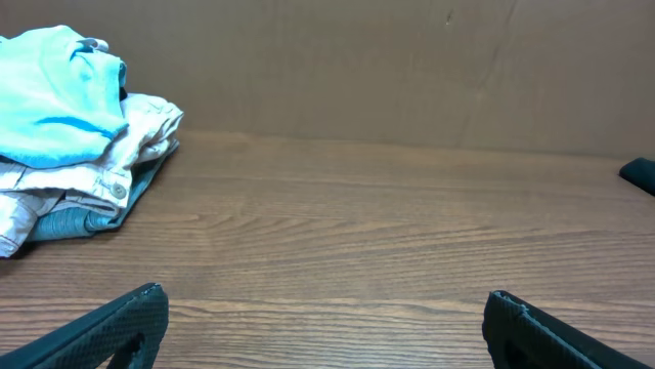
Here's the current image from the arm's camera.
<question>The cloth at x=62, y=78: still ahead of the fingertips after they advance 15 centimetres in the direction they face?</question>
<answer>yep</answer>
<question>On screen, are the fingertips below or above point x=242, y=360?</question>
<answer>above</answer>
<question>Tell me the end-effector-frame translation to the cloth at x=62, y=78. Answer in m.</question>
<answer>0.259 to the left, 0.024 up, 0.262 forward</answer>
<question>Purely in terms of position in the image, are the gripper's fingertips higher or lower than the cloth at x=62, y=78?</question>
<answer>lower</answer>
